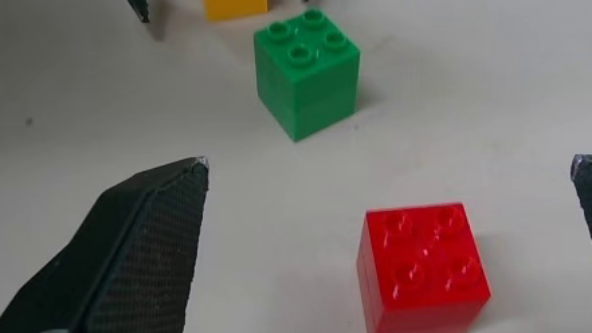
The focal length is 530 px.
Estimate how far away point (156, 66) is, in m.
0.230
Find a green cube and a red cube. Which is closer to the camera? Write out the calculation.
Green cube: at (308, 62), depth: about 18.4 cm
Red cube: at (423, 283), depth: about 13.4 cm
Depths: 13.4 < 18.4
Closer to the camera: red cube
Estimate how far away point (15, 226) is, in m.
0.178
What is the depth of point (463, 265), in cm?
13.8
